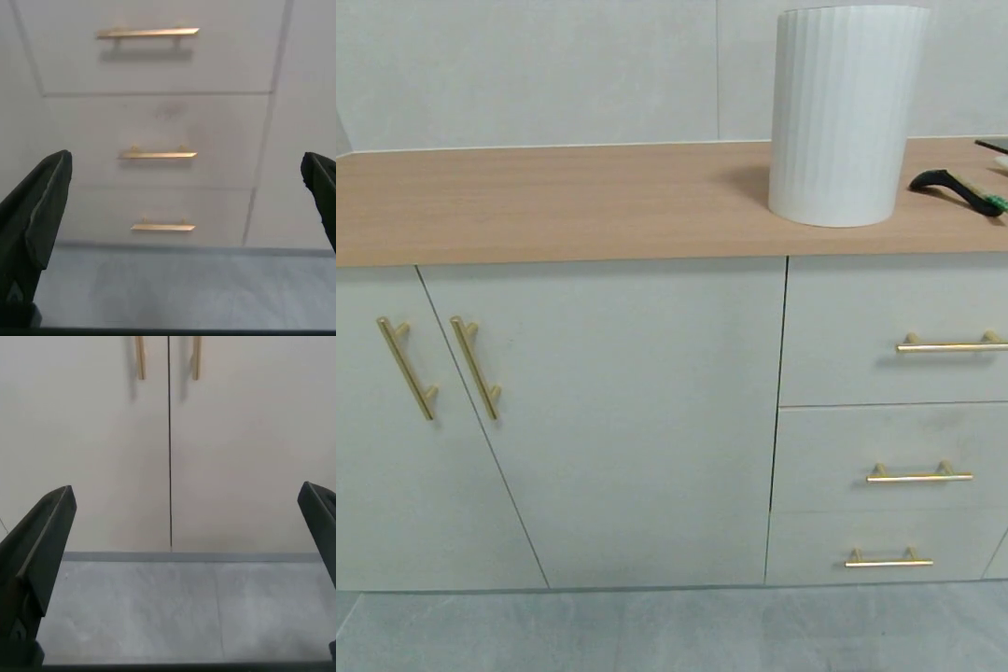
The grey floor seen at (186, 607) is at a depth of 79.0 centimetres.
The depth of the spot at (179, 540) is 76.4 centimetres.
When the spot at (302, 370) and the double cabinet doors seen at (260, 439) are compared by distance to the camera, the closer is the spot at (302, 370).
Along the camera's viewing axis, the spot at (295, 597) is 79.9 centimetres out.
